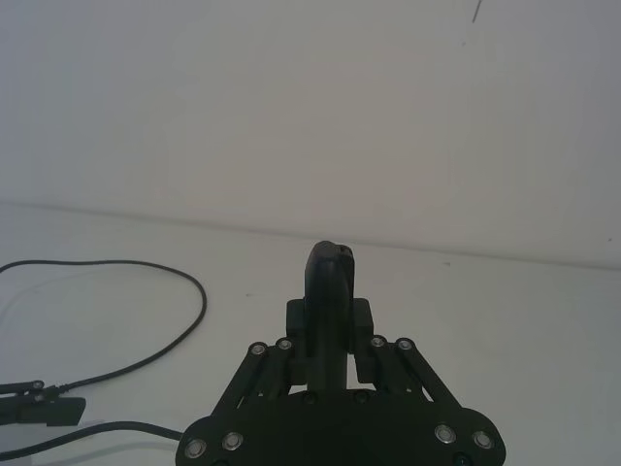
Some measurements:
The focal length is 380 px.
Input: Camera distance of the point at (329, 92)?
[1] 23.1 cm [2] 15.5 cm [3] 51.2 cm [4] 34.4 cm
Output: 3
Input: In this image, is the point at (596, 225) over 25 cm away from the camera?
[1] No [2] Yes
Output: 2
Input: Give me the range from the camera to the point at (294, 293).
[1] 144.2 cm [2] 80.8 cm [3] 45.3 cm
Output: 3
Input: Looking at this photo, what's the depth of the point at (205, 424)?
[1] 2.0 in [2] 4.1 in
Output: 2
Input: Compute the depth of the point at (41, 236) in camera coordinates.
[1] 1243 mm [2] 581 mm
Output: 2
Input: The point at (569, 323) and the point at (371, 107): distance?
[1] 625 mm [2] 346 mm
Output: 2
